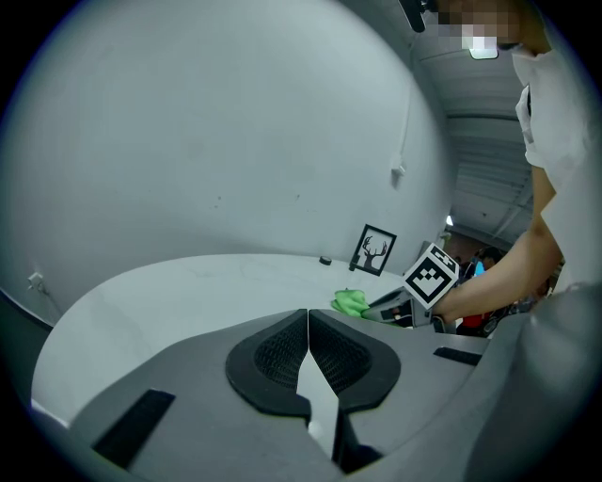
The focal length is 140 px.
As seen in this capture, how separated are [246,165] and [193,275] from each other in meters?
0.326

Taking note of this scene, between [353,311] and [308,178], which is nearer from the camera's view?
[353,311]

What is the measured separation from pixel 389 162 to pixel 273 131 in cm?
62.5

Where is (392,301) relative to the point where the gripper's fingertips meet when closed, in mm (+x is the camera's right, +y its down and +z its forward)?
(159, 61, 120)

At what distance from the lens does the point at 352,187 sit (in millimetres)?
578

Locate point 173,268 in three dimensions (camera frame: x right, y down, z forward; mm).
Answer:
(-270, 58, 232)

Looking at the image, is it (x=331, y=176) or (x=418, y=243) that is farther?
(x=418, y=243)

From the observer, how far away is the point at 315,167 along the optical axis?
0.474 m

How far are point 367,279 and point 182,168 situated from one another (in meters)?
0.726

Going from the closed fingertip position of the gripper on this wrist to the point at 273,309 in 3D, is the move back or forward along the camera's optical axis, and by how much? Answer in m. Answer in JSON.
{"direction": "forward", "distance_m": 0.138}

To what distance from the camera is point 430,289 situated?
0.529 ft

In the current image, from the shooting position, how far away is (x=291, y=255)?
53.1cm

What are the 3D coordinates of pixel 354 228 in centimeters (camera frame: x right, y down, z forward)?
(24.4, -6.0, 66.2)

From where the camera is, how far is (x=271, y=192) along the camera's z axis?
43.7 centimetres

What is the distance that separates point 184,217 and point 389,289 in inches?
29.60

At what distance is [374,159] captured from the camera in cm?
58.6

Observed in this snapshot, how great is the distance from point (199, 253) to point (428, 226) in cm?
184.3

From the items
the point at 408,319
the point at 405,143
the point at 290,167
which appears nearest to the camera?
the point at 408,319

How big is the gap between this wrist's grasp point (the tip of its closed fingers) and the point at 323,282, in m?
0.311

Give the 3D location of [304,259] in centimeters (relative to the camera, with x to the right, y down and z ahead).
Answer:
(0.3, 7.1, 53.6)

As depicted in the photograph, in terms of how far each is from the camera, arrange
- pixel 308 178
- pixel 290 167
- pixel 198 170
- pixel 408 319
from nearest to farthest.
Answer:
pixel 408 319 < pixel 198 170 < pixel 290 167 < pixel 308 178

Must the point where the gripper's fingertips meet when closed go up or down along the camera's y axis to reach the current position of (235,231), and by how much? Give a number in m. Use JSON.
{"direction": "up", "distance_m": 0.084}

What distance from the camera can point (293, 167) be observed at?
439 mm

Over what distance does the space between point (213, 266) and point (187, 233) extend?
0.544 ft

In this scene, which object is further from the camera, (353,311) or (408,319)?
(353,311)

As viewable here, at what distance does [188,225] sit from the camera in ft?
1.148

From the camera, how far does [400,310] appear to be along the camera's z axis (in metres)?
0.210
